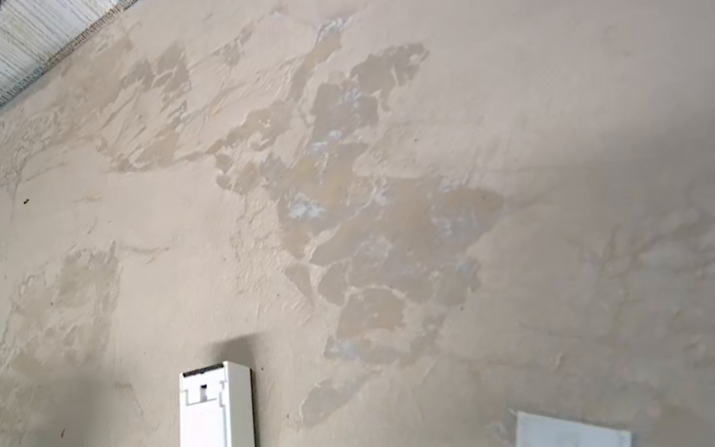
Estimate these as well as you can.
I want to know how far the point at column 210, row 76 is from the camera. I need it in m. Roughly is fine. 0.33m.
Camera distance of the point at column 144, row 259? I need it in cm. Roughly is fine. 30cm or so.
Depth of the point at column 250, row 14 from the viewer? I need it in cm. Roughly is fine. I'd say 33cm.
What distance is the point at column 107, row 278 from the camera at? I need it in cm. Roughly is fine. Roughly 31cm from the viewpoint.
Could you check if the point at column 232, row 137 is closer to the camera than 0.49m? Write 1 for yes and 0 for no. 1
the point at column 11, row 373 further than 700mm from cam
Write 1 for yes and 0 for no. 0
